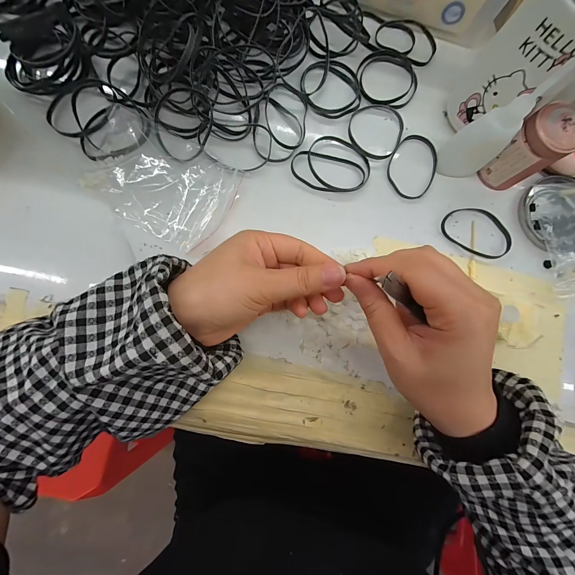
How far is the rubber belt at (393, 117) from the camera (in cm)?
27.1
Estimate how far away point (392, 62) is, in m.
0.275
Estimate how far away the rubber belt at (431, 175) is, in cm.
27.1
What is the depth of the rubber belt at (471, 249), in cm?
26.6
